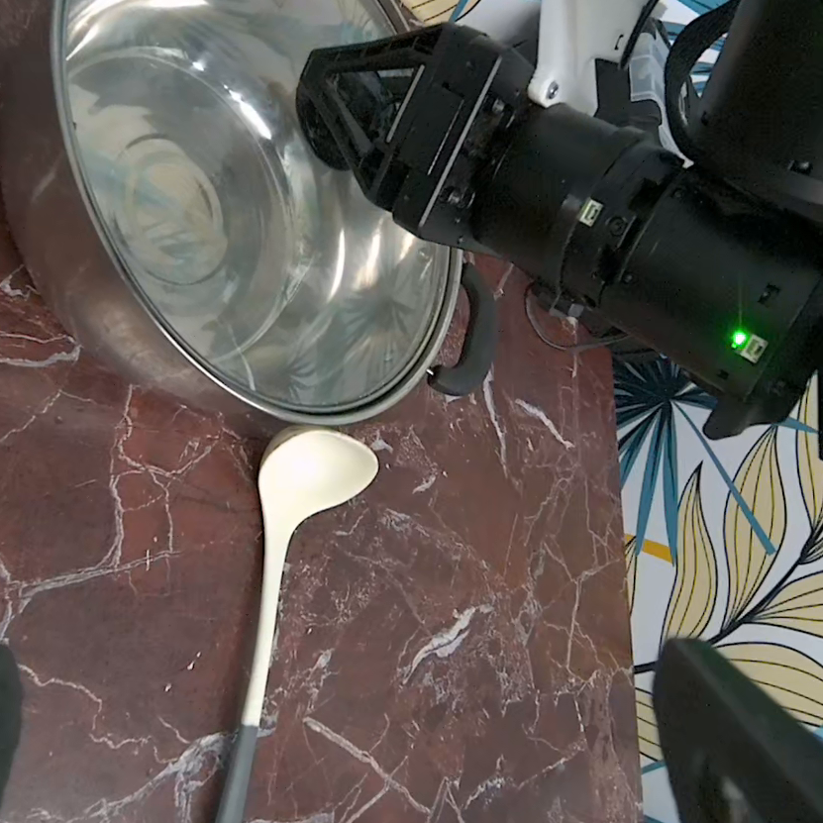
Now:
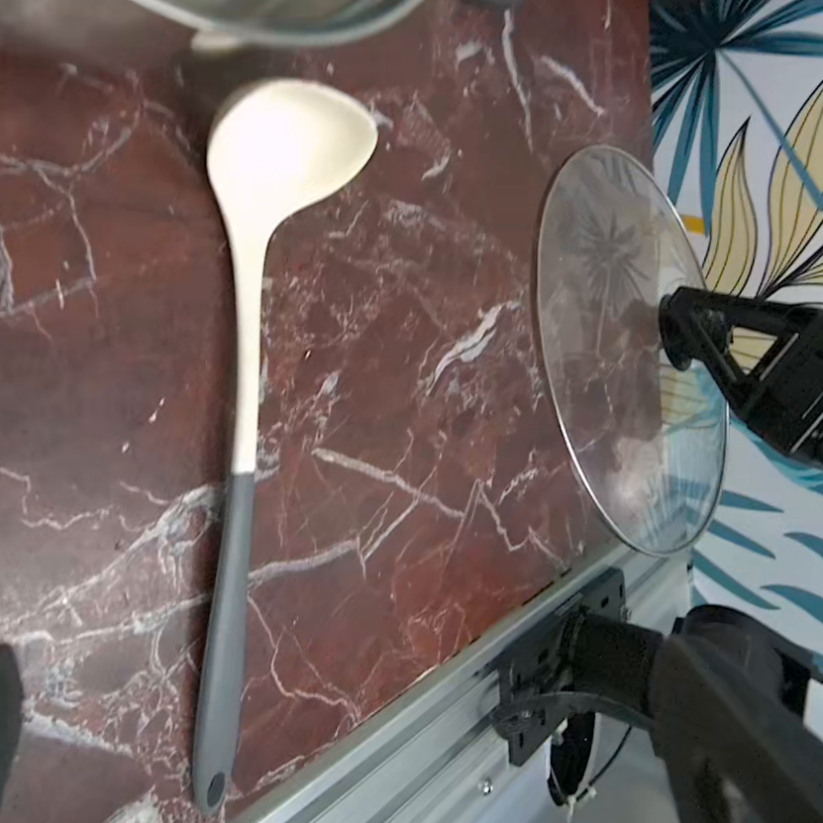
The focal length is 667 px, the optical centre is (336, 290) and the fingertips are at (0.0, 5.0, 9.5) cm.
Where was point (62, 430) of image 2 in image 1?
[130, 666]
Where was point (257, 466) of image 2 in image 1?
[260, 723]
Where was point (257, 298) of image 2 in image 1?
[277, 578]
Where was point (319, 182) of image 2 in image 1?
[333, 493]
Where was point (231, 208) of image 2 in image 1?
[268, 507]
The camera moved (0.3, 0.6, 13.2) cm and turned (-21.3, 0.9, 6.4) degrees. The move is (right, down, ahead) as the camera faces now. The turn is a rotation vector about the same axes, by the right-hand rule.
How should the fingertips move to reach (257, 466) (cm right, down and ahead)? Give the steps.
Same point in image 1: (260, 723)
Lens distortion: small, but non-square pixels can throw off triangulation
Estimated depth ≈ 30.7 cm
Right of the camera ≈ -3.6 cm
Down from the camera ≈ 7.6 cm
From the fingertips = (right, down, depth) - fingertips = (-3.6, 7.6, 30.7) - (0.0, 5.0, 9.5) = (-3.6, 2.6, 21.2) cm
Between the fingers? no
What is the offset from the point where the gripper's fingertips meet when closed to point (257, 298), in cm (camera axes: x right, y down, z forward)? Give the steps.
Same point in image 1: (277, 578)
Lens distortion: small, but non-square pixels can throw off triangulation
Estimated depth ≈ 29.8 cm
Right of the camera = (x - centre x) × depth / focal length = (257 - 336) × 29.8 / 667 = -3.5 cm
Down from the camera = (y - centre y) × depth / focal length = (298 - 290) × 29.8 / 667 = 0.4 cm
From the fingertips = (right, down, depth) - fingertips = (-3.5, 0.4, 29.8) - (0.0, 5.0, 9.5) = (-3.5, -4.6, 20.3) cm
Between the fingers? no
